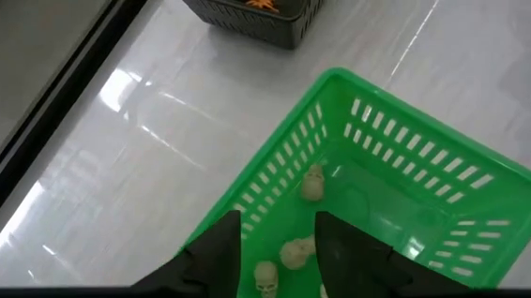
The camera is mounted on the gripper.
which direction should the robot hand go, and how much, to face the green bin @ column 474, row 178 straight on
Right: 9.5 centimeters / up: 0.4 centimeters
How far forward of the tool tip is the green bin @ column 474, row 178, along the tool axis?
Approx. 3.6 centimeters
